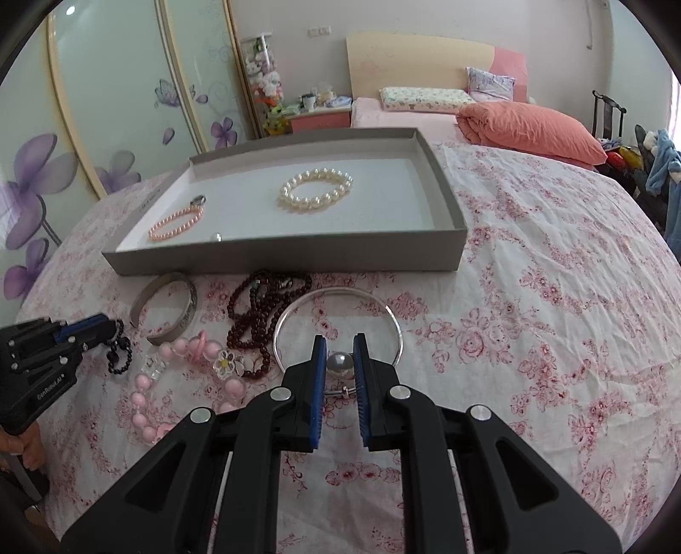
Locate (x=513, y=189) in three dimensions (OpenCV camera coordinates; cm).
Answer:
(18.4, -9.2, 22.3)

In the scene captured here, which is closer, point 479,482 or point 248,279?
point 479,482

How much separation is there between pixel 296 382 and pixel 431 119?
1.623m

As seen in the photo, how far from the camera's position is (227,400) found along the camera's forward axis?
0.121 m

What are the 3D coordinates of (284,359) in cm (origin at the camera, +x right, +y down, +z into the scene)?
(-3.0, 4.5, 13.6)

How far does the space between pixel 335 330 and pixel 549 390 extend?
12.9 centimetres

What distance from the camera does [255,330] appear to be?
14.7 cm

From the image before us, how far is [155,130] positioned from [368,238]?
1.428 m

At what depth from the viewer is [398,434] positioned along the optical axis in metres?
0.060

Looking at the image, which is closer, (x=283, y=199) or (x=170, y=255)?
(x=170, y=255)

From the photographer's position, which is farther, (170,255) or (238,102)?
(238,102)

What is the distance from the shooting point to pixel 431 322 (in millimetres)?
140

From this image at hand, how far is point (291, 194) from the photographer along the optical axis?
0.246 m

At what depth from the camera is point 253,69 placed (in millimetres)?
1434

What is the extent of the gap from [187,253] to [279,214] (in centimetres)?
9.0

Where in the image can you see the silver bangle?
(336, 317)

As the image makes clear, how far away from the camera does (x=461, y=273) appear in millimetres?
160

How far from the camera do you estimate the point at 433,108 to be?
133.9 centimetres
